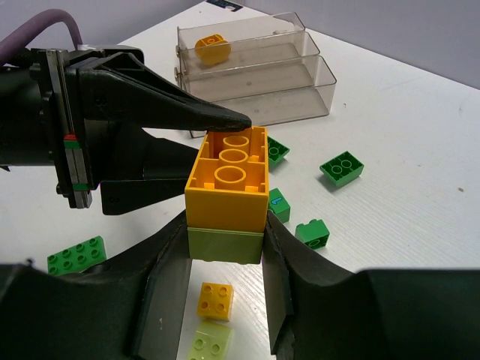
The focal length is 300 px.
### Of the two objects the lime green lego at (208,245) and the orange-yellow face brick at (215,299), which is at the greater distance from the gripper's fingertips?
The orange-yellow face brick

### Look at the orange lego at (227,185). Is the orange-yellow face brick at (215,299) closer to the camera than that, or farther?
Farther

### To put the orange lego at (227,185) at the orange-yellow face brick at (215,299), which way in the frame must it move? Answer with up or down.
Down

